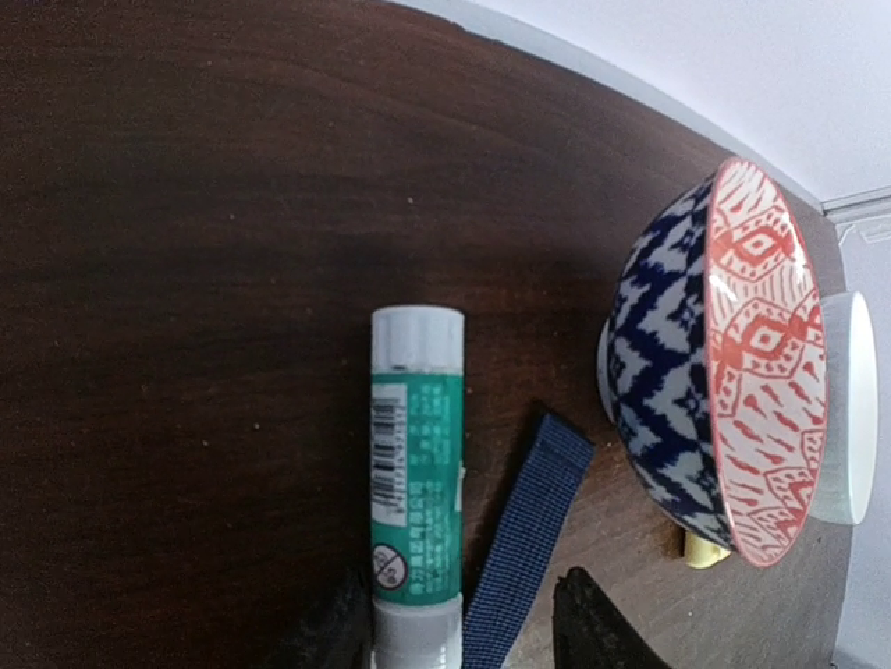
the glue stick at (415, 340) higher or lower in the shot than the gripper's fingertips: higher
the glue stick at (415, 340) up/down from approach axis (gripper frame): up by 5.2 cm
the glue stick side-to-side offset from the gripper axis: left by 0.9 cm
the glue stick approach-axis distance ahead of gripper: 1.7 cm
